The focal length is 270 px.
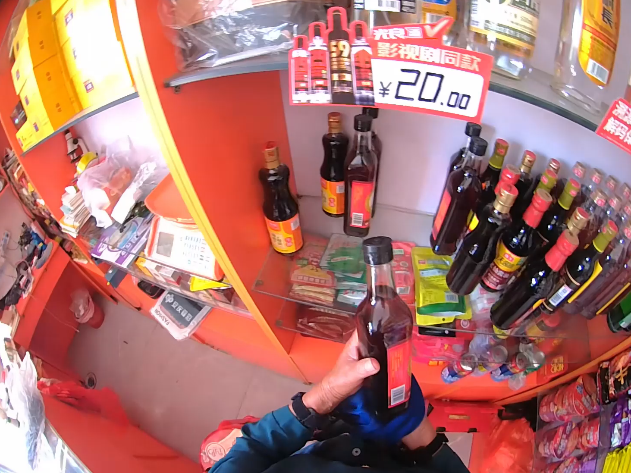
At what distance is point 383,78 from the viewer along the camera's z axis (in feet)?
0.542

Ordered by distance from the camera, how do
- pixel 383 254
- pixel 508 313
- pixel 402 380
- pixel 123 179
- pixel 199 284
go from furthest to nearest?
pixel 123 179
pixel 199 284
pixel 508 313
pixel 402 380
pixel 383 254

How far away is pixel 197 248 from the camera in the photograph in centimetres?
51.5

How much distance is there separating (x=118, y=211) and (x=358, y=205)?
695 millimetres

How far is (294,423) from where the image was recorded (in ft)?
1.028

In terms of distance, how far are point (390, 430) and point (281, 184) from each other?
0.442 m

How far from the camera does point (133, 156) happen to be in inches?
27.73

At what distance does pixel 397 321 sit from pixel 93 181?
0.945m

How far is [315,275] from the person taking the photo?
0.656m

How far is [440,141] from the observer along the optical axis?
1.595 ft

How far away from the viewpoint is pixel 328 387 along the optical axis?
0.318 metres

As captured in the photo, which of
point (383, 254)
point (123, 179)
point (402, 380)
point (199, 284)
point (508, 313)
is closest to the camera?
point (383, 254)

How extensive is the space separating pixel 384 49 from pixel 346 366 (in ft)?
1.079

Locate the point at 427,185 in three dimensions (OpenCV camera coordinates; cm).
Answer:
(25.5, -11.7, 56.1)

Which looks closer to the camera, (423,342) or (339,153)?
(339,153)

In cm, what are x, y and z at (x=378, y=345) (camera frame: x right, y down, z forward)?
(6.8, 12.0, 26.8)

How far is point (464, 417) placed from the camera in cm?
81.6

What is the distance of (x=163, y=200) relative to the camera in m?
0.558

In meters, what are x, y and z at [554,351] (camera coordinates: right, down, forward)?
(0.792, 0.389, 0.544)

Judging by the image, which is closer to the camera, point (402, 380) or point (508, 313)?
point (402, 380)

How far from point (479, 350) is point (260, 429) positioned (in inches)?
25.66

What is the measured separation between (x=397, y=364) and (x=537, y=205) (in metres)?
0.313
